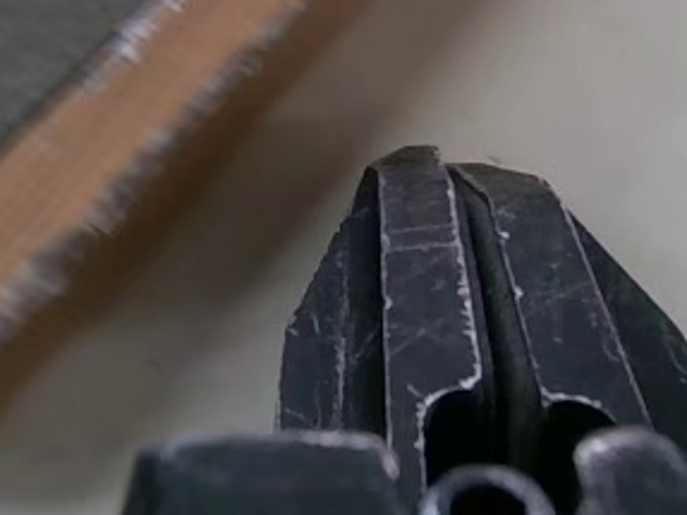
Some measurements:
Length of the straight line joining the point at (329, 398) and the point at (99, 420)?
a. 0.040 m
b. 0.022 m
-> a. 0.040 m
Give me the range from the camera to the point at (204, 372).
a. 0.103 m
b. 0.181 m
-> a. 0.103 m
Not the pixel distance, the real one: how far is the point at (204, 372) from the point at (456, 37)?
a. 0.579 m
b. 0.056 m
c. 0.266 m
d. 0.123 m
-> b. 0.056 m
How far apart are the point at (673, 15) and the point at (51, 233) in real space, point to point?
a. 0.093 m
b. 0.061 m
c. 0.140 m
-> a. 0.093 m
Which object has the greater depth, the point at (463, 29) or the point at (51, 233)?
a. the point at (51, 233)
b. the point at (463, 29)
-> b. the point at (463, 29)
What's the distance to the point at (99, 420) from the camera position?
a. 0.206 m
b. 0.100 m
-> b. 0.100 m
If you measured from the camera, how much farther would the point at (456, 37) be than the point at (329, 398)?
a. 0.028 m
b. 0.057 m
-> b. 0.057 m
